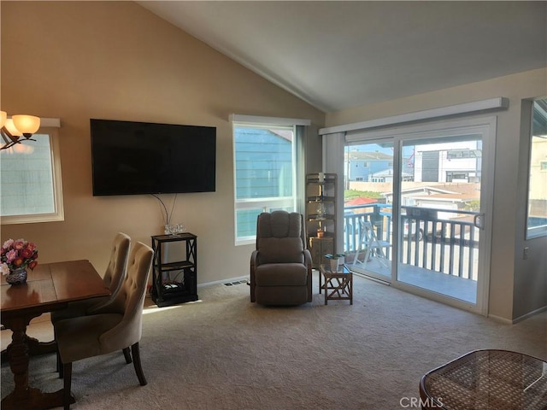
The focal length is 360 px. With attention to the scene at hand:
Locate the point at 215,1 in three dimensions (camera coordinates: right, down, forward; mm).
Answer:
(-574, -2027, 3570)

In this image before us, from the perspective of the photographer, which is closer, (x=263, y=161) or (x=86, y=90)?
(x=86, y=90)

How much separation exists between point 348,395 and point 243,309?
1.76 m

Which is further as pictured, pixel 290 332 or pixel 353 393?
pixel 290 332

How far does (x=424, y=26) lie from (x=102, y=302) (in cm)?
360

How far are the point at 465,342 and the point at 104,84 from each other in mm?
4474

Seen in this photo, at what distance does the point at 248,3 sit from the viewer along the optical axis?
346 cm

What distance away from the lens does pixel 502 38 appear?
3.02 metres

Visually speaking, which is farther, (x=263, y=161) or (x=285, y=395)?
(x=263, y=161)

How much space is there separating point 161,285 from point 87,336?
1790 millimetres

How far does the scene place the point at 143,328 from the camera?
11.6 feet

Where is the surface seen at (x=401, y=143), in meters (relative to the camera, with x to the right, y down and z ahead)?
(1.62, -0.77, 4.55)

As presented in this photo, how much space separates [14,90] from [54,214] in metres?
1.31

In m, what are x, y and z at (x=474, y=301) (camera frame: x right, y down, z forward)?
(2.18, 1.04, 3.88)

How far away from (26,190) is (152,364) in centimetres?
233

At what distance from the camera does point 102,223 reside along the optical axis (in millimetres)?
4105

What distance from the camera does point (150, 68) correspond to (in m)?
4.28

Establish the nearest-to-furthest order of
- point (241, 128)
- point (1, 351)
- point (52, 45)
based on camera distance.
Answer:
point (1, 351)
point (52, 45)
point (241, 128)

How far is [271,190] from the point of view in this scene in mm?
5391

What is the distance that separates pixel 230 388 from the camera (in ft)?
8.33

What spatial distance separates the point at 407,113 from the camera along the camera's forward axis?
435cm

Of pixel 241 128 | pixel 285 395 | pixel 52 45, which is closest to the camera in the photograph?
pixel 285 395

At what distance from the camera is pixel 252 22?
3.76 meters
